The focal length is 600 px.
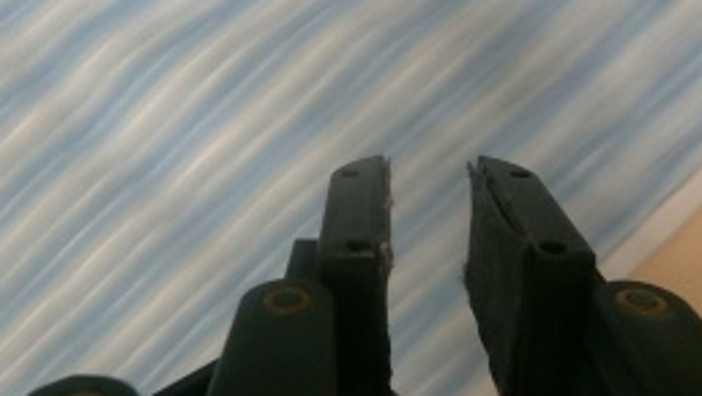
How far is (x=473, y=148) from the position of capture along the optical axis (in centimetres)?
15.4

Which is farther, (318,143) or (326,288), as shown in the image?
(318,143)

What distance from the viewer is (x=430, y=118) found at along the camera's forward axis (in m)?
0.154

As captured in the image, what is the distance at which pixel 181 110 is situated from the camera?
156 millimetres

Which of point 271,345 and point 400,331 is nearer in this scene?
point 271,345

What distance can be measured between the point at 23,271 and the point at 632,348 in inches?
5.84

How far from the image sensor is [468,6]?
155 millimetres

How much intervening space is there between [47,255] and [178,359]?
0.043m

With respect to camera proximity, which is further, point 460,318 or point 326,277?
point 460,318

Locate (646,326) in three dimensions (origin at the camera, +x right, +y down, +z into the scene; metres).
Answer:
(0.033, 0.014, 0.065)

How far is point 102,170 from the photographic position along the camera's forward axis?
156mm

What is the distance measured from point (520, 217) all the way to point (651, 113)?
9.4 centimetres

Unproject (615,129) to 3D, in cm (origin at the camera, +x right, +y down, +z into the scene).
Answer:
(7.0, -1.8, 15.3)

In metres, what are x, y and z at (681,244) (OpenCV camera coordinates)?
(0.087, 0.012, 0.152)

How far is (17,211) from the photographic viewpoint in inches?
6.16

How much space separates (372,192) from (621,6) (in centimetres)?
10.4

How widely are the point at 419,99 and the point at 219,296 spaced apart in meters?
0.073

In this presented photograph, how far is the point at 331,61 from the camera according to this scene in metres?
0.155

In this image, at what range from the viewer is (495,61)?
15.4 cm

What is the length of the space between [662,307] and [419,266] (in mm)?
88

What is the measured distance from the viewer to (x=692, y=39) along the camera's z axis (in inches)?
6.02
